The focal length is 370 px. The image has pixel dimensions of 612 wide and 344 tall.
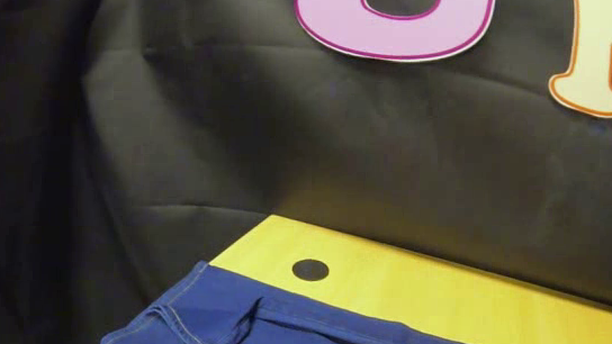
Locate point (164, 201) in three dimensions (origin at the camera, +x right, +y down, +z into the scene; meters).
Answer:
(-0.295, 0.058, 0.714)

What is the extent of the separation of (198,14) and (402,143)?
17.47 inches

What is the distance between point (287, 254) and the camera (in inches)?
21.86

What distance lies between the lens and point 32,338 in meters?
0.513

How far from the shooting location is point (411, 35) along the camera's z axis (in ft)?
1.491

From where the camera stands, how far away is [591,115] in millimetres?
372

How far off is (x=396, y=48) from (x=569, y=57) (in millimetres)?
239

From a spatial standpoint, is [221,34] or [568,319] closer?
[568,319]

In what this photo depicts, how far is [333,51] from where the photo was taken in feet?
1.684

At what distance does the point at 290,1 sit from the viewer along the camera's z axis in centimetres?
51.2

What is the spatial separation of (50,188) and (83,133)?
0.486ft

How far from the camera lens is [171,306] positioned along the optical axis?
1.314ft

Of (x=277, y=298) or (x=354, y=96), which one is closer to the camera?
(x=277, y=298)

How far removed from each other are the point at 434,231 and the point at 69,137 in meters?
0.729

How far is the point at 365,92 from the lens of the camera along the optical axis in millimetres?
515

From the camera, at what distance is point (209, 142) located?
26.20 inches

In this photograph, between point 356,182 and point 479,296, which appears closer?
point 479,296

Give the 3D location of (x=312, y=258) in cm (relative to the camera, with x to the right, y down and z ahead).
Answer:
(0.9, 15.2, 54.8)

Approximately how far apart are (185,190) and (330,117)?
1.126 feet

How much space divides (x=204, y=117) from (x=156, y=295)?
1.594ft

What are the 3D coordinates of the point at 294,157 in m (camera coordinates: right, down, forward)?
(-0.020, -0.028, 0.606)
